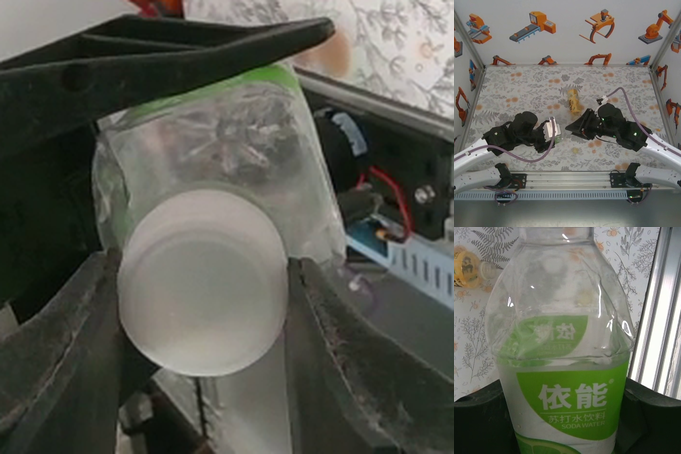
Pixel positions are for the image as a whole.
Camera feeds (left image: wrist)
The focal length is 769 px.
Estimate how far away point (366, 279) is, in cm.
59.4
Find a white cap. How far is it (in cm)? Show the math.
Pixel: (197, 283)
Endpoints: (202, 188), (202, 377)
Apparent size = 377 − 188 = 189 px
Actual size ≈ 3.5 cm
Depth = focal length × actual size ÷ apparent size = 769 × 3.5 ÷ 189 = 14.2 cm
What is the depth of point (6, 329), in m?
0.212
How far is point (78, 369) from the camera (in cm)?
8.9
